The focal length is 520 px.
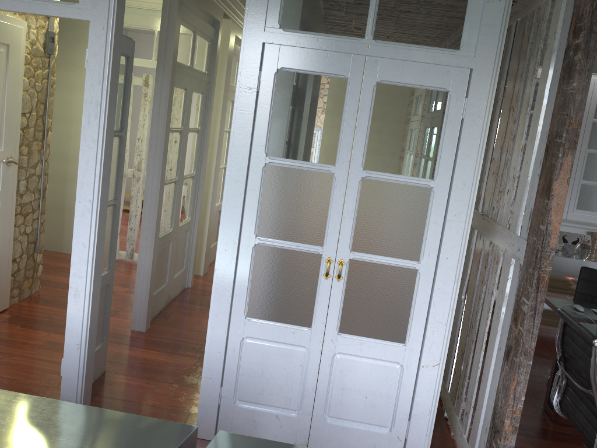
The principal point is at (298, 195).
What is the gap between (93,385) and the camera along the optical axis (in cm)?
328

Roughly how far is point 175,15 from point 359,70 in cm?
187

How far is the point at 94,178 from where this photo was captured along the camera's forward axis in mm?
2770

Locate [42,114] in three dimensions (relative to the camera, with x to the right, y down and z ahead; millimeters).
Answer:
(-2156, -682, 4345)

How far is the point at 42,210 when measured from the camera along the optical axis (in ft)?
14.9

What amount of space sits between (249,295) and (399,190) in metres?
0.97

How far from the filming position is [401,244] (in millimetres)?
2671

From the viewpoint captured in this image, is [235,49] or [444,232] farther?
[235,49]

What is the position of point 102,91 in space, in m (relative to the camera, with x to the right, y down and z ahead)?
(-1.03, -0.54, 2.71)

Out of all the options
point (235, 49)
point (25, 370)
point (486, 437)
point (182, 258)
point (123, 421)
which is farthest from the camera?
point (235, 49)

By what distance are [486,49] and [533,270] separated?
107cm

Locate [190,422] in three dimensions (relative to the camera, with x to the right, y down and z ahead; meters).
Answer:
(-0.63, 1.33, 3.03)

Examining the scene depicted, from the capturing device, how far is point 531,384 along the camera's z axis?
4152 millimetres

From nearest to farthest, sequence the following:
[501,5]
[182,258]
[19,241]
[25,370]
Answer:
[501,5] → [25,370] → [19,241] → [182,258]

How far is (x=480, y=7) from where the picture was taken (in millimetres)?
2479

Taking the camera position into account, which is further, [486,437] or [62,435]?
[486,437]

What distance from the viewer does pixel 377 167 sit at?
8.65 feet

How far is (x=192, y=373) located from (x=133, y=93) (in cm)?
675

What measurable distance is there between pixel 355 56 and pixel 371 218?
822 mm

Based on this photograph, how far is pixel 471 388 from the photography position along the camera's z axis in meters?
3.03

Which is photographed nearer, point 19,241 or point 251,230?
point 251,230

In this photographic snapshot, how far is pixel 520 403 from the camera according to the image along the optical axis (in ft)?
7.92

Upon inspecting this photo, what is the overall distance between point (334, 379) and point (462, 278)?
1.32 m
